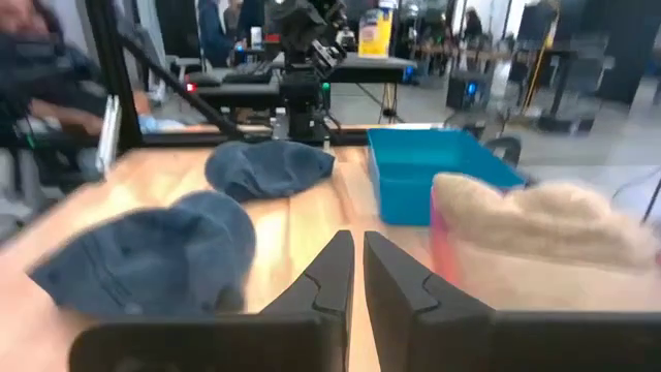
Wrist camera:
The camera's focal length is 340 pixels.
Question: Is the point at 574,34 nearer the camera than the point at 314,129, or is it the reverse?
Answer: The point at 314,129

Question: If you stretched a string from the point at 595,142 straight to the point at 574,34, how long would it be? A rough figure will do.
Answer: About 131 centimetres

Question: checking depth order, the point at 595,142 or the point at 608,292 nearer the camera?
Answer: The point at 608,292

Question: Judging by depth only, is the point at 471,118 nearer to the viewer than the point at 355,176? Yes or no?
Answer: No

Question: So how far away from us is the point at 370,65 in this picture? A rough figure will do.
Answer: About 105 centimetres

